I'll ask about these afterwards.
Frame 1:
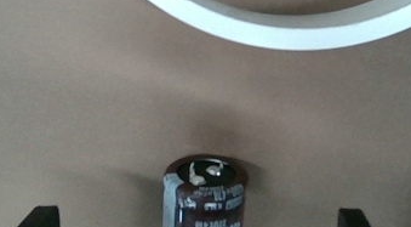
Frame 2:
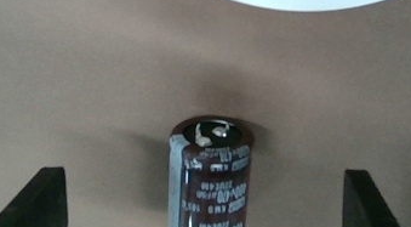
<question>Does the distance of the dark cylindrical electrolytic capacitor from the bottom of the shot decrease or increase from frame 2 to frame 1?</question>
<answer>Decrease</answer>
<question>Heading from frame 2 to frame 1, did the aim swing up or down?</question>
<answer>Up</answer>
